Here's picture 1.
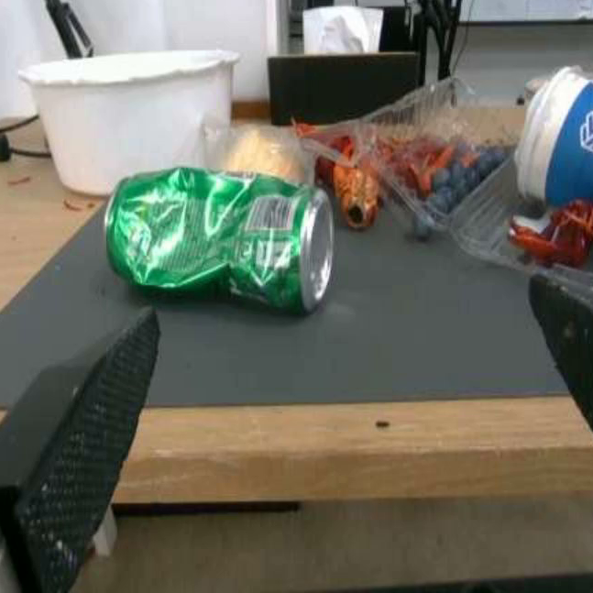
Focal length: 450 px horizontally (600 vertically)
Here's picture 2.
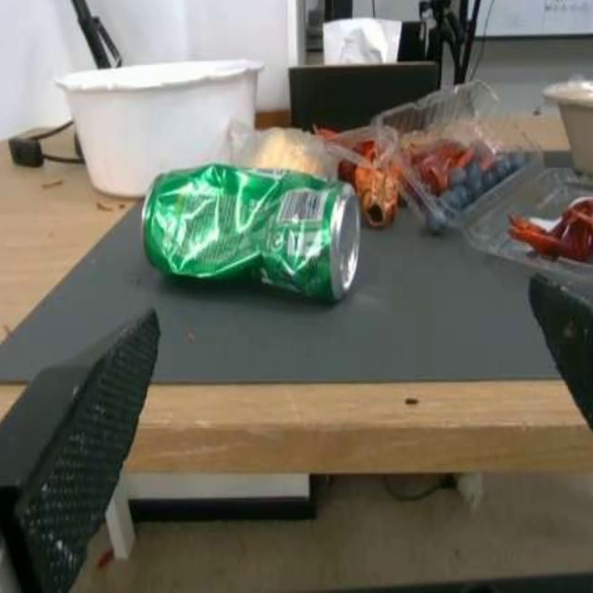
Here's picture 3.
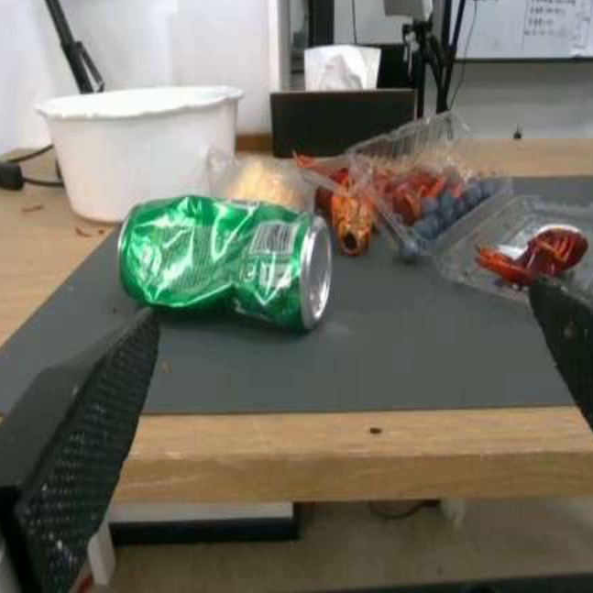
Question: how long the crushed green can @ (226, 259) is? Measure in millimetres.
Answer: 146

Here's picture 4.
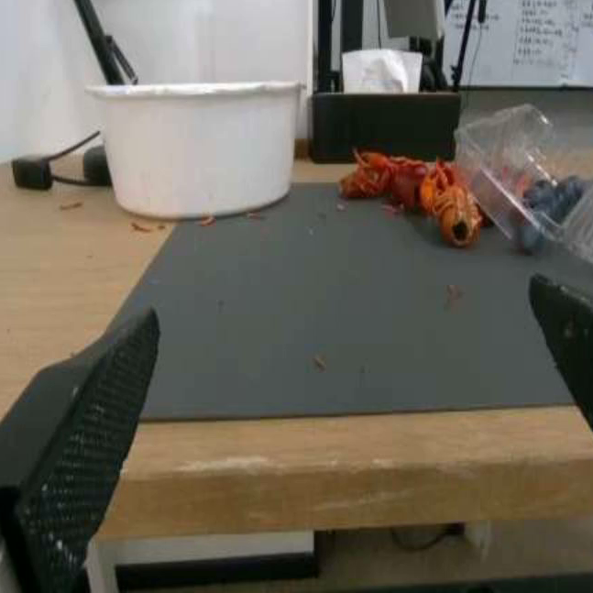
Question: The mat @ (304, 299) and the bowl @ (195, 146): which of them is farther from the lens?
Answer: bowl

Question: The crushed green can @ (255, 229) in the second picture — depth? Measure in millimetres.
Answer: 290

